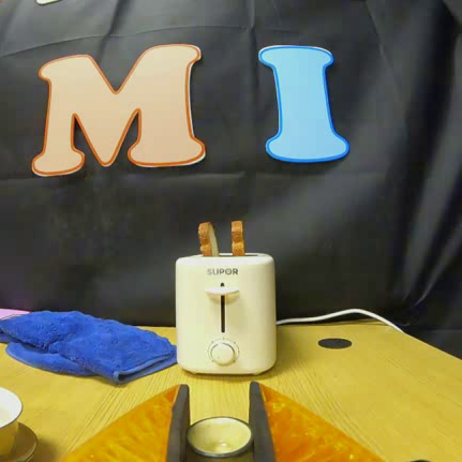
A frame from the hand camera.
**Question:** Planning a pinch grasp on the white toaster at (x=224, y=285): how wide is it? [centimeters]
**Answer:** 13.1cm

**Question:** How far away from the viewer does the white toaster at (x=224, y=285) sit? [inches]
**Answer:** 16.6in

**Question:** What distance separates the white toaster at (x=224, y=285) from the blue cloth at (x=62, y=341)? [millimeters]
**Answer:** 289mm

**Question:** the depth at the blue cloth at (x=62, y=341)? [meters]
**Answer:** 0.483m

